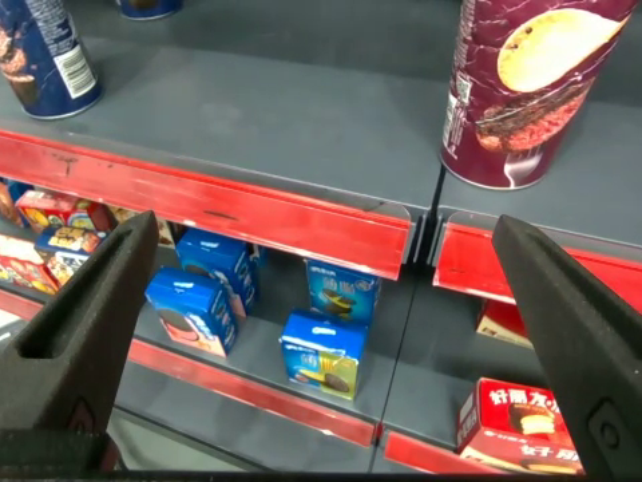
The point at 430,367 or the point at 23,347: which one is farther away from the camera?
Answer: point at 430,367
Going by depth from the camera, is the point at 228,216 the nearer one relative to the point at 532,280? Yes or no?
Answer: No.
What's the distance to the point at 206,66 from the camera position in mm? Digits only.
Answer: 385
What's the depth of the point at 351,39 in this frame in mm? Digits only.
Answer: 402
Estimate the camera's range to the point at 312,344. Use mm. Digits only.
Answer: 522
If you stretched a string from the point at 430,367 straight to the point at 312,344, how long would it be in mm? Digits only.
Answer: 202
